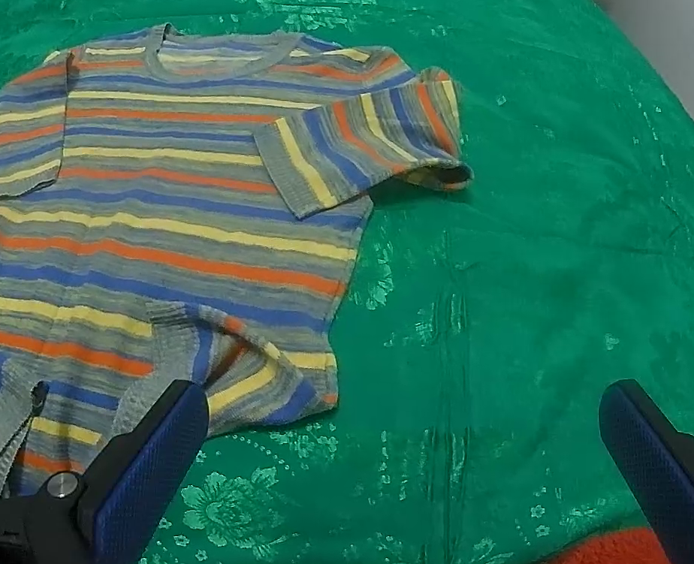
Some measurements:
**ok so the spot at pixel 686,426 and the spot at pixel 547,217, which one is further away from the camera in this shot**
spot at pixel 547,217

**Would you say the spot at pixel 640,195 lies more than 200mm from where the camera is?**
Yes.

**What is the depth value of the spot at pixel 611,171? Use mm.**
381

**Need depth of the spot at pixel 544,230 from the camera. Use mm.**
341

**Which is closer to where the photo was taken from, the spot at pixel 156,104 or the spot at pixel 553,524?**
spot at pixel 553,524

